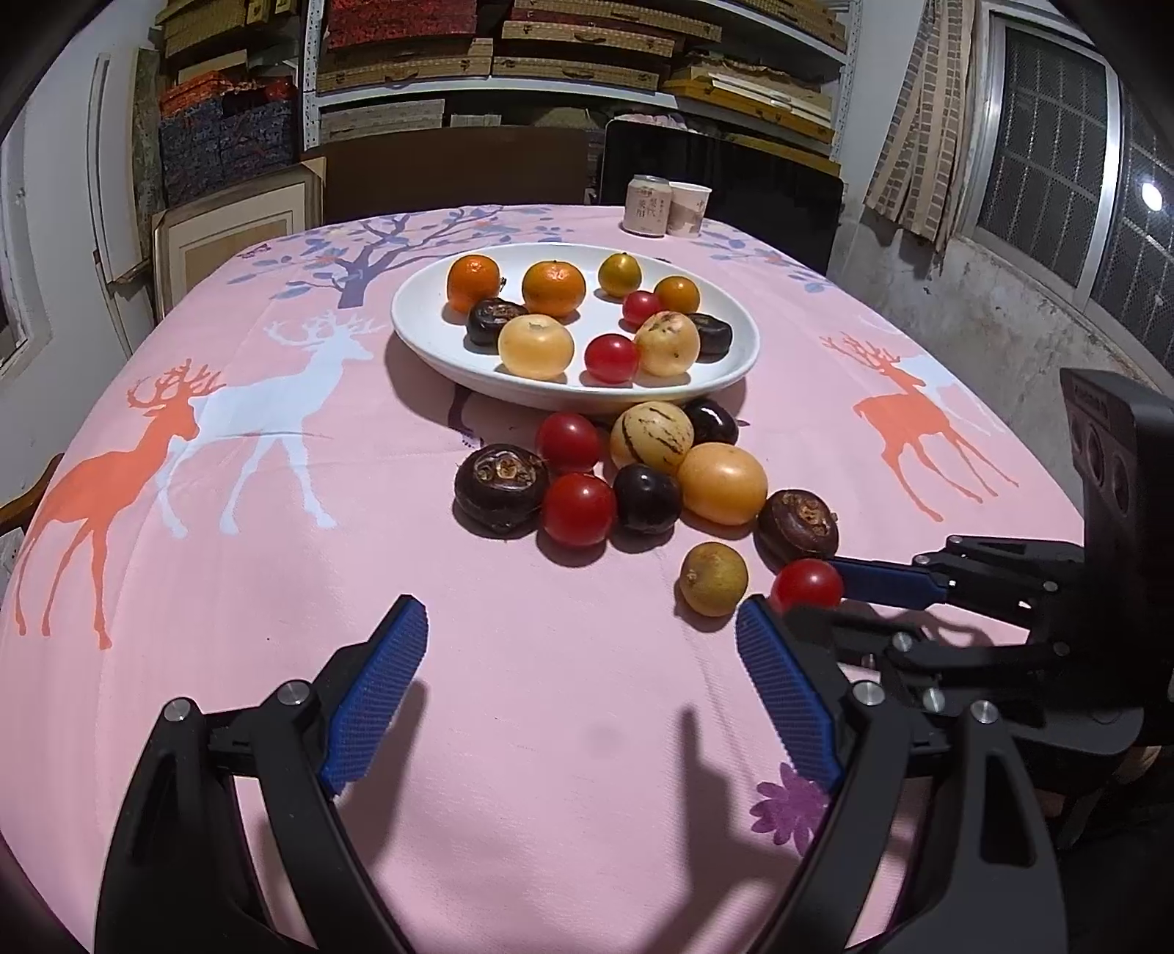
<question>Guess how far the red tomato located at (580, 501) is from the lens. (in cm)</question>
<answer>17.4 centimetres</answer>
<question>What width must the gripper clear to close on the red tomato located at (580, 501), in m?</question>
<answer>0.029 metres</answer>
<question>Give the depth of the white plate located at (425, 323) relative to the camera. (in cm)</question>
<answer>29.1 centimetres</answer>
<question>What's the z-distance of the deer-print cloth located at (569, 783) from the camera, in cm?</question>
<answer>11.8 centimetres</answer>
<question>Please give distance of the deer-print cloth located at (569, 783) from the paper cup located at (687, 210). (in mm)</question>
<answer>703 millimetres</answer>
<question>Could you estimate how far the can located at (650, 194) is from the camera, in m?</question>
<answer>0.541 metres</answer>
